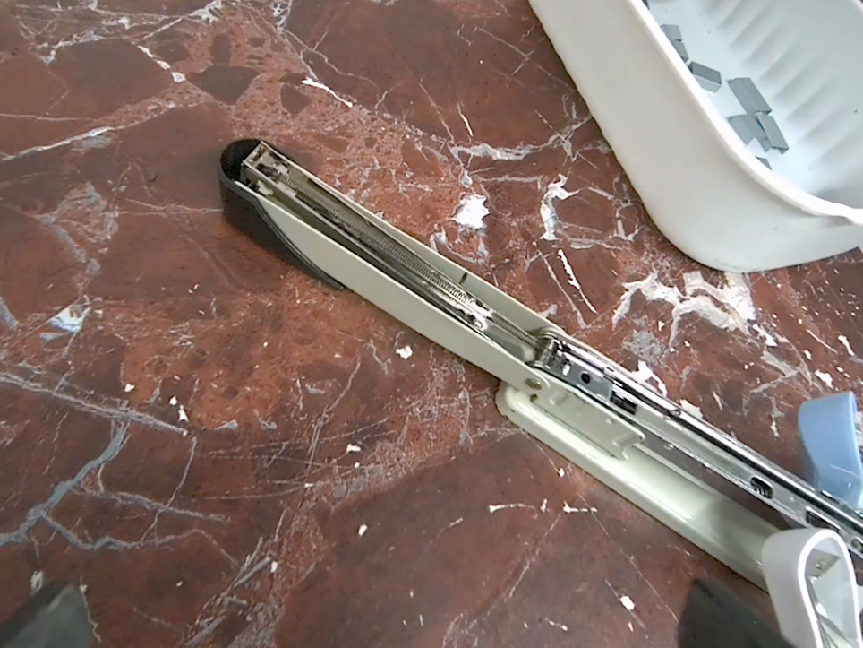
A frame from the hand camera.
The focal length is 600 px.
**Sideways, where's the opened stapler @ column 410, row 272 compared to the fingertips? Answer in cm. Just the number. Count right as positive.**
1.3

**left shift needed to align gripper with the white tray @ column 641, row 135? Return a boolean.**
false

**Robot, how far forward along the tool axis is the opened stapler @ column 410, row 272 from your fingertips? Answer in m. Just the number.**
0.143

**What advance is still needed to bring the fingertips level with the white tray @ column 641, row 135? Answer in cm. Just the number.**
22.8

